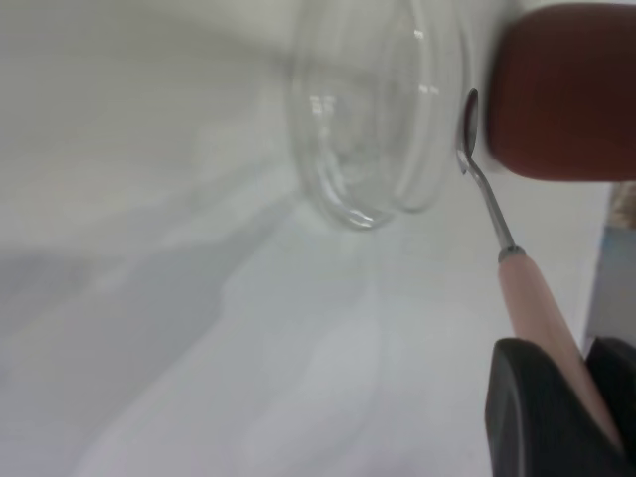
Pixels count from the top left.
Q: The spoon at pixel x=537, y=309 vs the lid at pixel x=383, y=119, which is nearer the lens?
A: The spoon
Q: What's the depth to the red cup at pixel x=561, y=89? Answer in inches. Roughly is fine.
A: 11 inches
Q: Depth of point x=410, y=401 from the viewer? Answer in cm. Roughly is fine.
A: 31 centimetres
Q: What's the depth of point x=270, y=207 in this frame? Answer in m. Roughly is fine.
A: 0.18 metres
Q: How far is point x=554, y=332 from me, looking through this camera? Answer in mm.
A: 124 millimetres
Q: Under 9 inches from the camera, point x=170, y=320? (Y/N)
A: Y
